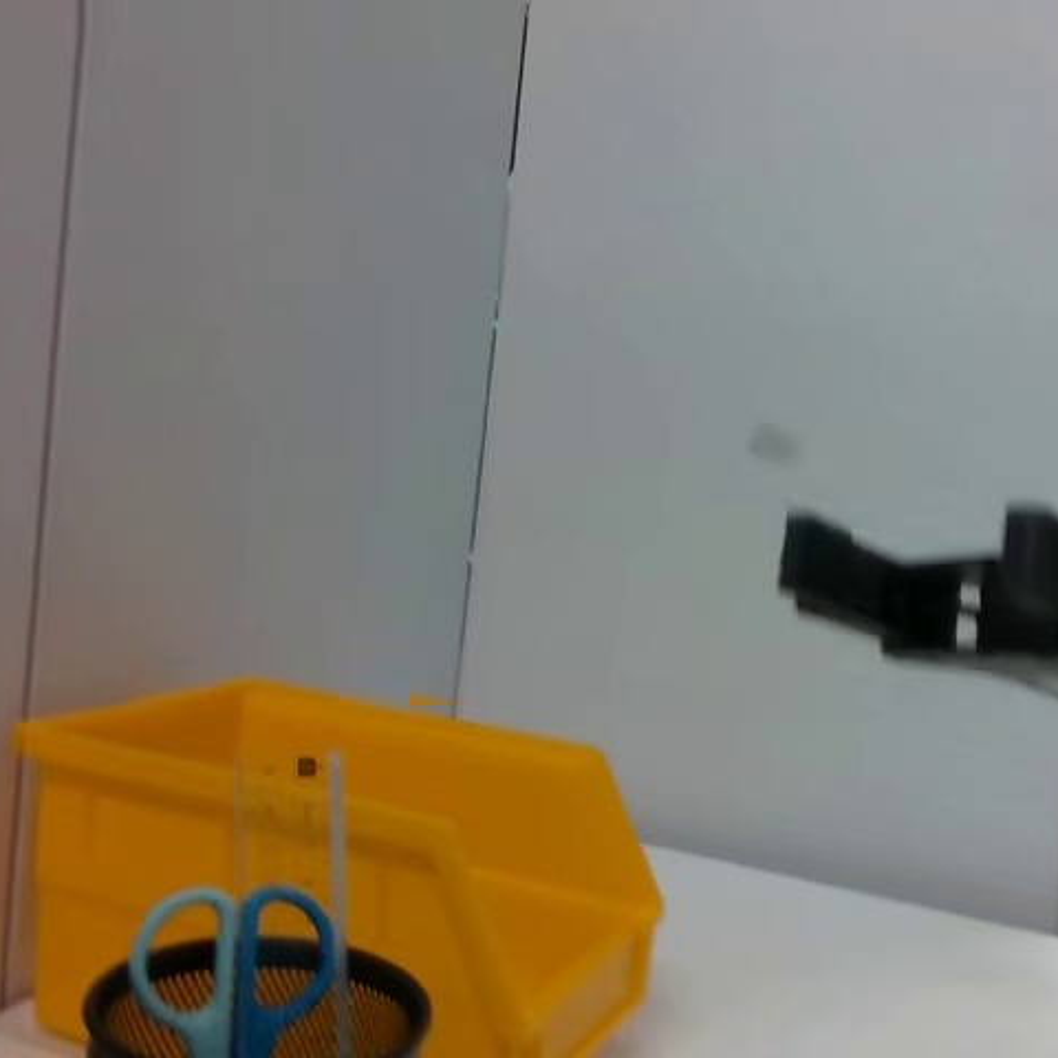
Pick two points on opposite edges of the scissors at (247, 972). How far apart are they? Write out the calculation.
Real size ≈ 5.2 cm
Endpoints: (128, 972), (333, 972)
Size in the image = 333 - 128 = 205 px
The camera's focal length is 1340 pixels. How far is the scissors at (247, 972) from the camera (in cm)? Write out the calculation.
Depth = focal length · real size / size in the image = 1340 · 5.2 / 205 = 34.0 cm
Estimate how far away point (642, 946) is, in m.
0.542
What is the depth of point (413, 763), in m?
0.590
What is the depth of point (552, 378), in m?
0.891
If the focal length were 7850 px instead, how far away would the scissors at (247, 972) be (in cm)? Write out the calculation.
Depth = focal length · real size / size in the image = 7850 · 5.2 / 205 = 199.1 cm
